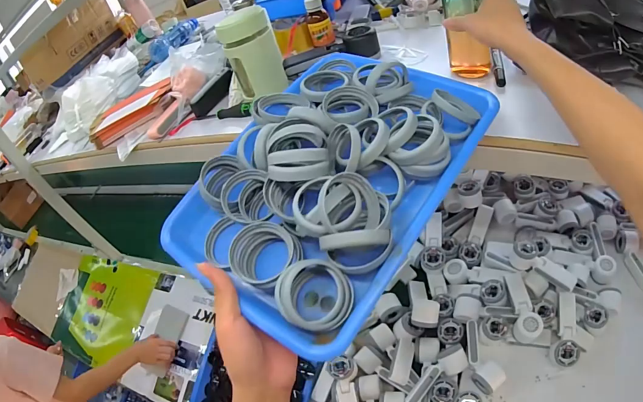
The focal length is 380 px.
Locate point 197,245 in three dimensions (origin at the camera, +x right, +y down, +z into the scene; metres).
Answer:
(-0.136, 0.044, 0.391)

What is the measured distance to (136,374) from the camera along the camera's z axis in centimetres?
100.0

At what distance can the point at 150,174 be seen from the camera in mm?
1666

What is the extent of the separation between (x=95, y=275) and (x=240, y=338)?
1.38 meters

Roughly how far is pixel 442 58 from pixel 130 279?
4.052 ft

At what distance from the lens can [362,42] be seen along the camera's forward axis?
1.961 feet

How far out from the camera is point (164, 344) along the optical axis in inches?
37.35

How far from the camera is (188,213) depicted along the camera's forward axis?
40.0 cm

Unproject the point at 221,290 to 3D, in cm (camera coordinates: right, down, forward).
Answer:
(-8.8, 7.3, 30.9)

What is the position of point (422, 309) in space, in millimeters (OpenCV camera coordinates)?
(221, 239, 785)

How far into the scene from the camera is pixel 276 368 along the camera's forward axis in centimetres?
31.1

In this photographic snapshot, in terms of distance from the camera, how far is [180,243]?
387mm

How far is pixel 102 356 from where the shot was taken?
1.14m

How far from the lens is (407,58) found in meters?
0.59
